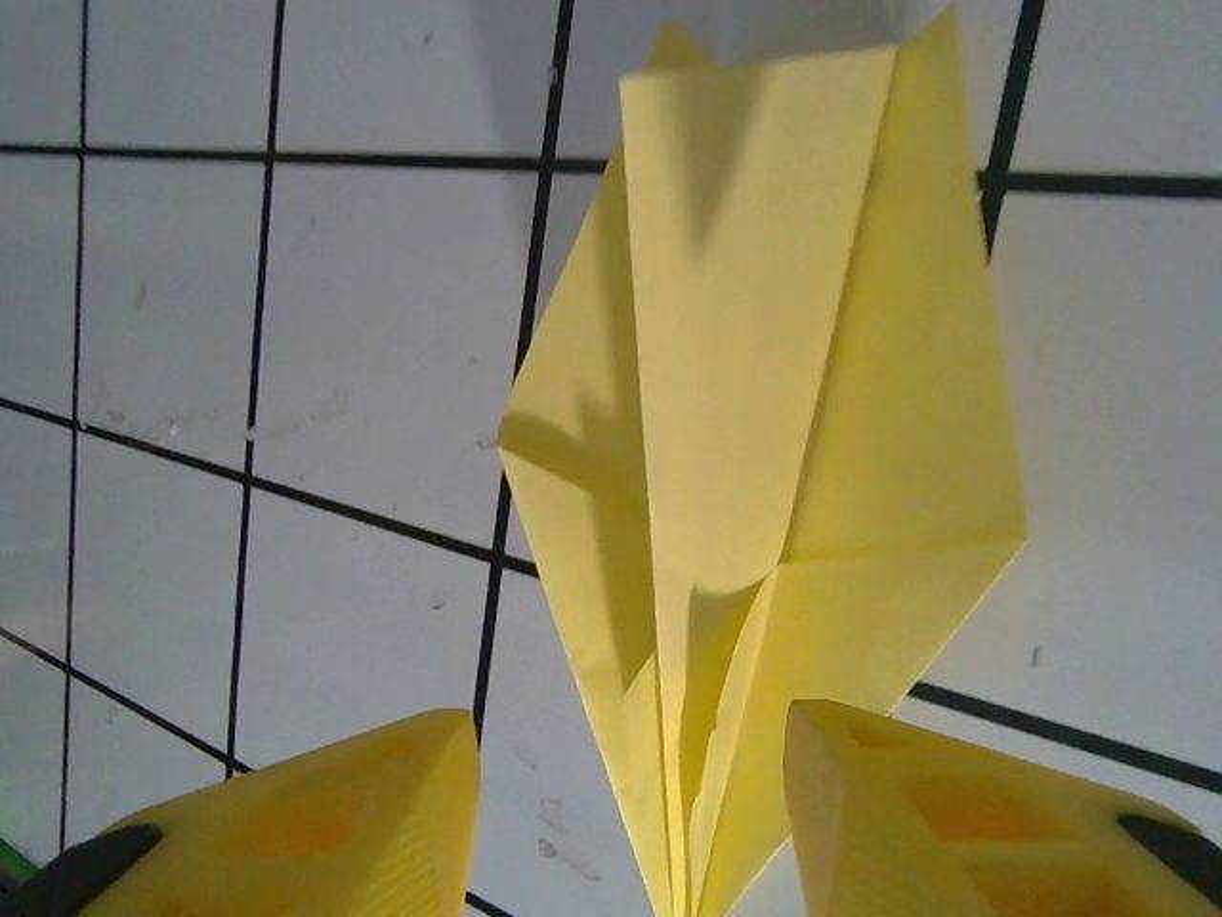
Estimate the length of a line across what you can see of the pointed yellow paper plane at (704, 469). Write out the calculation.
Actual size: about 9.7 cm
Opposite edges: (516, 496), (1011, 426)
Size in the image = sqrt((1011 - 516)^2 + (496 - 426)^2) = 500 px
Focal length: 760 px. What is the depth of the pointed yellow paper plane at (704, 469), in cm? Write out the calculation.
Depth = focal length * actual size / size in the image = 760 * 9.7 / 500 = 14.7 cm
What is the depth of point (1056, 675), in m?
0.141
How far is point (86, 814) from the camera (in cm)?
30.4
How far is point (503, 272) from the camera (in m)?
0.191
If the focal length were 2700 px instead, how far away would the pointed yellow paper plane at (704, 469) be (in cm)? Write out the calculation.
Depth = focal length * actual size / size in the image = 2700 * 9.7 / 500 = 52.4 cm
